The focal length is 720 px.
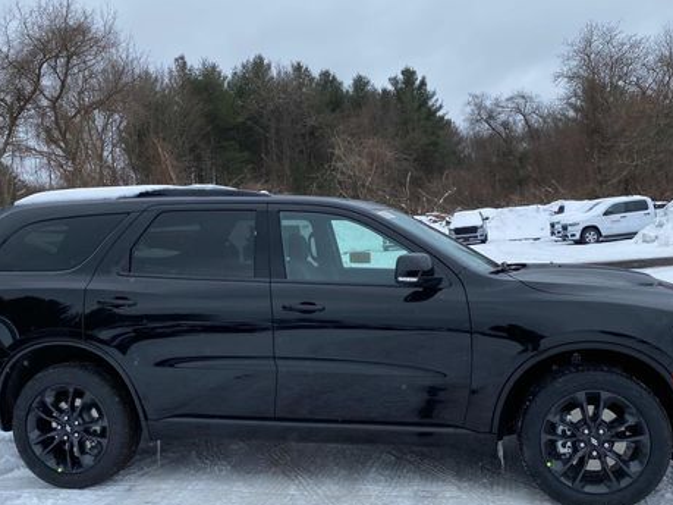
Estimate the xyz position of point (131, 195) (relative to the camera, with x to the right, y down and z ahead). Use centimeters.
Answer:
(-135, -37, 482)

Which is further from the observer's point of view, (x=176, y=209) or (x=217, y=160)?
(x=217, y=160)

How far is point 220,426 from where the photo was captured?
13.9 feet

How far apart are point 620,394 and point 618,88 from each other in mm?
49862

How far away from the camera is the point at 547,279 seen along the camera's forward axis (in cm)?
417

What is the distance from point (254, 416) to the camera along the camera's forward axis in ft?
13.7

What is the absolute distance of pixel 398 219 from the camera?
4.43m

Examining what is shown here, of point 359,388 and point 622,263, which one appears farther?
point 622,263

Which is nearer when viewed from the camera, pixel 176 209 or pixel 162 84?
pixel 176 209

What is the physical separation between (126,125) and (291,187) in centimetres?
1923

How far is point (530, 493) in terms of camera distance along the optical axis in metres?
4.08

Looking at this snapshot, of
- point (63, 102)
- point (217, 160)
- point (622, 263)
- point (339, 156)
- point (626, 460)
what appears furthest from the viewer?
point (217, 160)

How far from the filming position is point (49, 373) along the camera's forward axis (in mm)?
4374

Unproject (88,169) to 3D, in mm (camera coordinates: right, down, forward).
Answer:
(-11029, -3677, 32656)

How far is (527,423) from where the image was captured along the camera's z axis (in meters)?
3.89

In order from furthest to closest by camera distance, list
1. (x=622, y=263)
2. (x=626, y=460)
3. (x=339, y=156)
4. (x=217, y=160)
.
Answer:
1. (x=217, y=160)
2. (x=339, y=156)
3. (x=622, y=263)
4. (x=626, y=460)

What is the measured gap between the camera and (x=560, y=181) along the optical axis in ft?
174

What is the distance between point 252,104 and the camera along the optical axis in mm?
54252

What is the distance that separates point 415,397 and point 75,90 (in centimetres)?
3376

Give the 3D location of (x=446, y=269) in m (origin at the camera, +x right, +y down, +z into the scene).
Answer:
(0.62, 0.10, 4.05)

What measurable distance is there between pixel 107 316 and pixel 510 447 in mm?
2765

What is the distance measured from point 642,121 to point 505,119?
18.0 metres

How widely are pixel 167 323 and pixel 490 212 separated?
39321 mm
